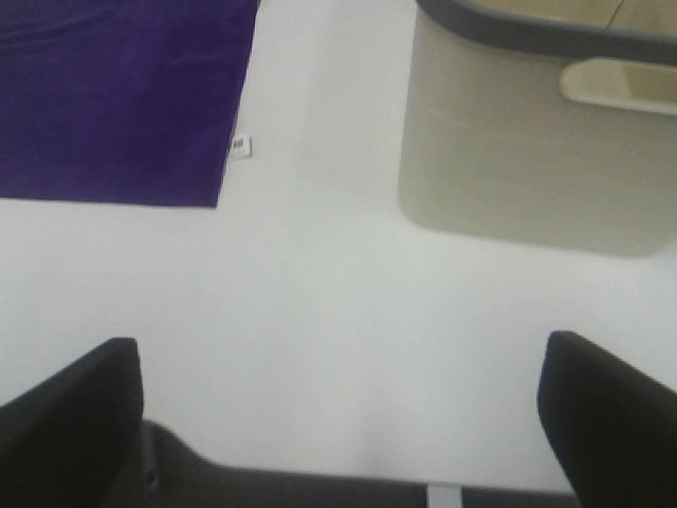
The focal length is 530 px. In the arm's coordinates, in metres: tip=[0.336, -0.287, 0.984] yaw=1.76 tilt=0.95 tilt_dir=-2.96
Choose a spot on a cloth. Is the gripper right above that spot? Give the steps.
Cloth: at (121, 90)
Going straight down, the gripper lands at: (328, 503)
Error right in the picture ≈ -0.188 m
Error up in the picture ≈ 0.337 m
Picture right, in the arm's axes = (cos(yaw), sin(yaw)) = (cos(1.76), sin(1.76)) = (-0.188, 0.982)
Picture up, in the arm's axes = (-sin(yaw), cos(yaw)) = (-0.982, -0.188)
Move = error right × picture right + error up × picture up = -0.188 × (-0.188, 0.982) + 0.337 × (-0.982, -0.188) = (-0.296, -0.248) m
New position = tip + move = (0.336, -0.287) + (-0.296, -0.248) = (0.040, -0.535) m
Length of the move = √((-0.296)² + (-0.248)²) = 0.386 m
Lined up (within 0.02 m)? 0.386 ≥ 0.02, so no
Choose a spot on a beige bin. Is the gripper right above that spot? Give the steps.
Beige bin: at (544, 143)
Going straight down, the gripper lands at: (328, 503)
Error right in the picture ≈ 0.118 m
Error up in the picture ≈ 0.164 m
Picture right, in the arm's axes = (cos(yaw), sin(yaw)) = (cos(1.76), sin(1.76)) = (-0.188, 0.982)
Picture up, in the arm's axes = (-sin(yaw), cos(yaw)) = (-0.982, -0.188)
Move = error right × picture right + error up × picture up = 0.118 × (-0.188, 0.982) + 0.164 × (-0.982, -0.188) = (-0.183, 0.085) m
New position = tip + move = (0.336, -0.287) + (-0.183, 0.085) = (0.153, -0.202) m
Length of the move = √((-0.183)² + 0.085²) = 0.202 m
Lined up (within 0.02 m)? 0.202 ≥ 0.02, so no
